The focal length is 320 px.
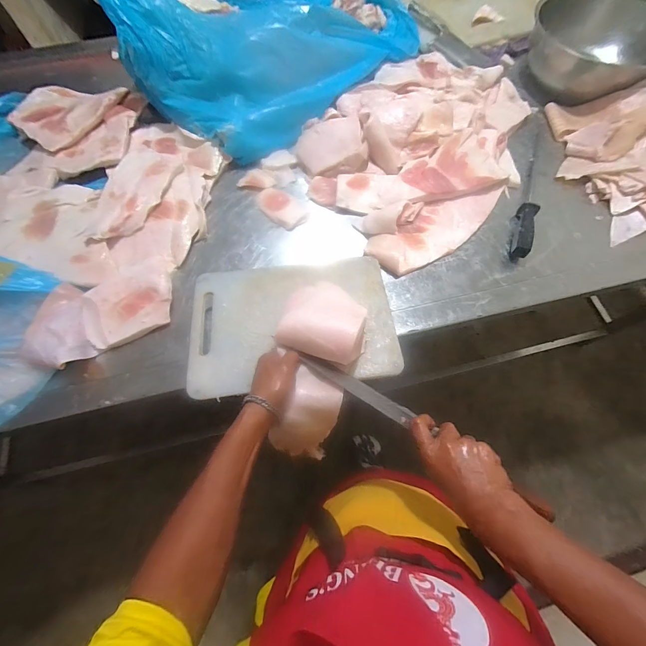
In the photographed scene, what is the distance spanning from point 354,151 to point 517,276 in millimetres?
408

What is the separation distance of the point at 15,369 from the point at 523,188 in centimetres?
99.3

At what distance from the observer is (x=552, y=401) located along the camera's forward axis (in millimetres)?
1280

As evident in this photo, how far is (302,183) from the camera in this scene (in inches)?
26.85

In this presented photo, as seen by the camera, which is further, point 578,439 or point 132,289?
point 578,439

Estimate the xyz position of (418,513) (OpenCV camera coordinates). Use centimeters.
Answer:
(13.2, 26.5, 44.6)

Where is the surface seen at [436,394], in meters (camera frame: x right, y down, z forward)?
(0.467, 0.293, 1.325)

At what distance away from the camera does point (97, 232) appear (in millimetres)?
585

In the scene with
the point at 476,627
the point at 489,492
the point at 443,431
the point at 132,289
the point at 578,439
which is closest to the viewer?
the point at 476,627

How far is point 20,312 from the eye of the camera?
0.535 metres

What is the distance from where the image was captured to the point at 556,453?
1247mm

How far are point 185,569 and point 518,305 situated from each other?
0.607m

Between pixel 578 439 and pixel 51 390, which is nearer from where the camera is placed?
pixel 51 390

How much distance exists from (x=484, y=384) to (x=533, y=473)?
35.5 centimetres

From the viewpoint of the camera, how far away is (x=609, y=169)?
0.669 meters

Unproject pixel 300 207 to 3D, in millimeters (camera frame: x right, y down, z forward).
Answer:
(-45, -236, 659)

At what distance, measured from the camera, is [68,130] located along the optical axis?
2.312 ft

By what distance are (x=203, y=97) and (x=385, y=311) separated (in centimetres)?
59.2

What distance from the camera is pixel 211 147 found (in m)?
0.689

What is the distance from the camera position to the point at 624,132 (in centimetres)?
65.3

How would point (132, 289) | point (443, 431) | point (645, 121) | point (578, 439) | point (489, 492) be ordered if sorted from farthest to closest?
point (578, 439)
point (645, 121)
point (132, 289)
point (443, 431)
point (489, 492)

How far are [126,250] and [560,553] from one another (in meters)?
0.752

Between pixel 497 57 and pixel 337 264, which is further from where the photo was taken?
pixel 497 57
